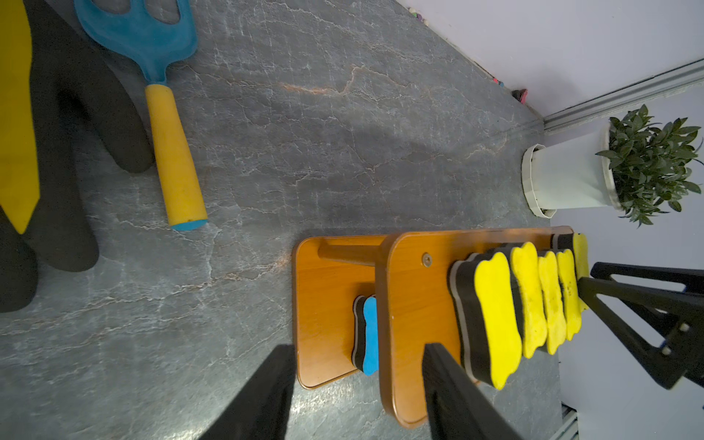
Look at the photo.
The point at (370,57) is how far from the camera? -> Approx. 32.5 cm.
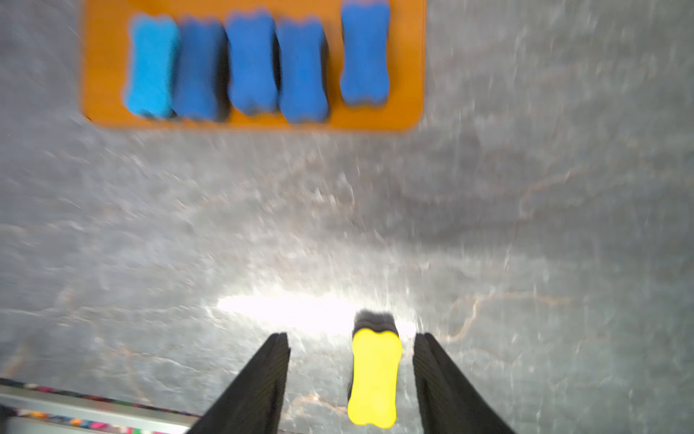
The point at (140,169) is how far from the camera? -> Approx. 22.0 cm.
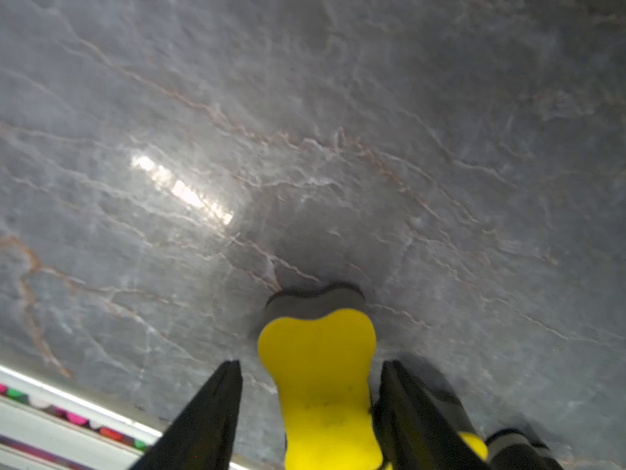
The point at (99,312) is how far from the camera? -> Approx. 9.9 cm.
